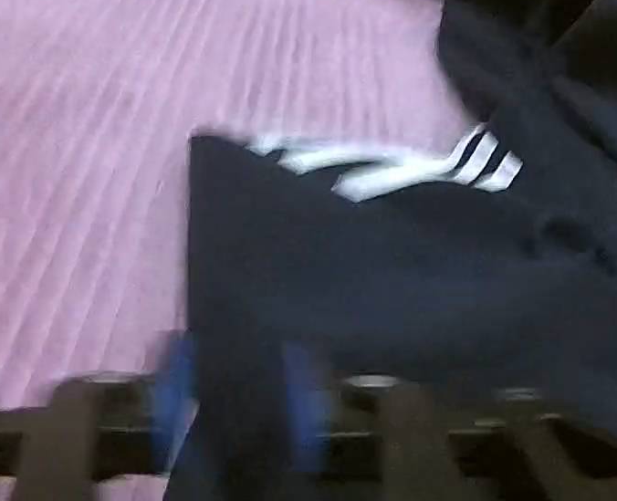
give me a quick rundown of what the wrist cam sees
A dark garment with white stripes is spread over a pink, ribbed fabric surface. Dark gripper hardware with two blurry blue parts runs along the bottom of the frame. The image is a bit blurry overall.
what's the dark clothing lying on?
a pink ribbed fabric surface
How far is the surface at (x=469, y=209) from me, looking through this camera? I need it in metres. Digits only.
0.30
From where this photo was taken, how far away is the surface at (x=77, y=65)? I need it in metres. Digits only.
0.34
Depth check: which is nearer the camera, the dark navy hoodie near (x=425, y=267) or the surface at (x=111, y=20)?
dark navy hoodie near (x=425, y=267)
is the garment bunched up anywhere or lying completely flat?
It's bunched and creased toward the right side, not completely flat.
